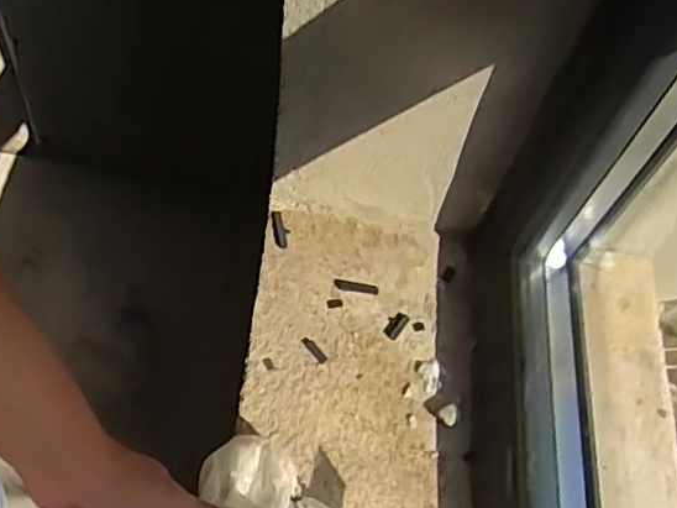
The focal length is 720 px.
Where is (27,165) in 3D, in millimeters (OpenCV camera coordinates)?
(-734, -212, 1631)

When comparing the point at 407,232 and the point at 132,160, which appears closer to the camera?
the point at 407,232

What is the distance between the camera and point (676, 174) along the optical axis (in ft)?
2.12

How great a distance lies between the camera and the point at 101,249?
5.586ft

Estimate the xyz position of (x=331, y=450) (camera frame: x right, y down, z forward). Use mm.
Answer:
(-7, 169, 618)

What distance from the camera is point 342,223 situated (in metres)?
0.74

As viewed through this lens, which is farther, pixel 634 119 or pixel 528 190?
pixel 528 190

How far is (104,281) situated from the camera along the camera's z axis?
1.72 metres

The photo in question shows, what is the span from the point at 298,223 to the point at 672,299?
4.755 ft

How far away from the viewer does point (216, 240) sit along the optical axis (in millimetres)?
1631

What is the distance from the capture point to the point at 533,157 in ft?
2.12

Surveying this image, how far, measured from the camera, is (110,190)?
164.9 cm

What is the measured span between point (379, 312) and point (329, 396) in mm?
97

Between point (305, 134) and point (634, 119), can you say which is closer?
point (634, 119)

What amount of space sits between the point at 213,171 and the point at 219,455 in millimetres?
1061

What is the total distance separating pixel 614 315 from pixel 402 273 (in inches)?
7.78

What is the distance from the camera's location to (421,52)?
1.830 ft

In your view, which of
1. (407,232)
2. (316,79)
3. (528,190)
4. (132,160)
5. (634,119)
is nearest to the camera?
(634,119)

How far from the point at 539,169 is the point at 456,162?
0.222ft

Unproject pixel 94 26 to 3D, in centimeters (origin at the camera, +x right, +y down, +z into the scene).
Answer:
(-45.2, -42.2, 130.3)

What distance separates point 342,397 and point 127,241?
1.17m

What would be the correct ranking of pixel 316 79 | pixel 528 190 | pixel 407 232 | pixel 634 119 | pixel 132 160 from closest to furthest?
1. pixel 634 119
2. pixel 316 79
3. pixel 528 190
4. pixel 407 232
5. pixel 132 160

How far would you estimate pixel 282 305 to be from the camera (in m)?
0.69
